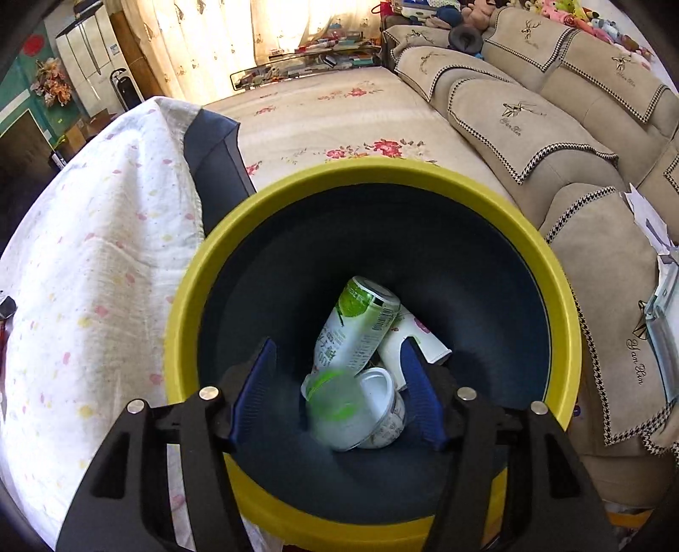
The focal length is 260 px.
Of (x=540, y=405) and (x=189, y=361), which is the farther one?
(x=189, y=361)

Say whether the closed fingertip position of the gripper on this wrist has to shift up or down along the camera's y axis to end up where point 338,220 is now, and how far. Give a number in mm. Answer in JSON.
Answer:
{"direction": "up", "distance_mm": 80}

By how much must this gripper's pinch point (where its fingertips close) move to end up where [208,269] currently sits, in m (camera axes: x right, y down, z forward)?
(-0.080, -0.042, 0.018)

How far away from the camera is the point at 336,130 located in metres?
1.060

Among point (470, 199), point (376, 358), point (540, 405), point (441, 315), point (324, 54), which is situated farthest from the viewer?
point (324, 54)

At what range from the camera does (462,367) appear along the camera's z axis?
0.221 meters

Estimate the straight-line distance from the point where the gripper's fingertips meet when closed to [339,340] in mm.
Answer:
121

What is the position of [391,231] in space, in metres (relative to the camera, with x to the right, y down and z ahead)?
(0.043, -0.037, 0.202)

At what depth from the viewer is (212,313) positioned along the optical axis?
150 millimetres

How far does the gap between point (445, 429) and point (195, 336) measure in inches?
5.31

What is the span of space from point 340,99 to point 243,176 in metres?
1.230

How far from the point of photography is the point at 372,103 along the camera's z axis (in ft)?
3.903

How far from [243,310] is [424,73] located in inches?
58.12

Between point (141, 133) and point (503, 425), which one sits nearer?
point (503, 425)

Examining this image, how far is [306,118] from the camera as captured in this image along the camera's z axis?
45.97 inches

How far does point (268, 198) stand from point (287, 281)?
2.94 inches

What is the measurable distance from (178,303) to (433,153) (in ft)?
3.406

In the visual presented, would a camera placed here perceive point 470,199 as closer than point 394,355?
Yes

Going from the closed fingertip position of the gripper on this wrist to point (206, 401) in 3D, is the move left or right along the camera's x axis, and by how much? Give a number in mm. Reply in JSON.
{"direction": "left", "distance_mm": 42}

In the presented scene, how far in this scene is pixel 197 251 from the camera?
0.147 meters

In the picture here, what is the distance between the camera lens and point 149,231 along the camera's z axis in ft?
0.601

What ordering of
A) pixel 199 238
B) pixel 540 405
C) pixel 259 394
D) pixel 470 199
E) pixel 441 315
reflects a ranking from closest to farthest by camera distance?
1. pixel 540 405
2. pixel 259 394
3. pixel 470 199
4. pixel 199 238
5. pixel 441 315

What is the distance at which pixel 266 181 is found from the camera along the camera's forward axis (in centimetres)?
91.4

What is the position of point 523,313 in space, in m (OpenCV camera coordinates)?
(0.121, 0.023, 0.137)

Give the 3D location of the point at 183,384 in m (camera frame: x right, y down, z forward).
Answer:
(-0.080, 0.055, 0.111)

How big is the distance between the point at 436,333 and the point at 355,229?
5.81 inches

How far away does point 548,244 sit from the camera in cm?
54.3
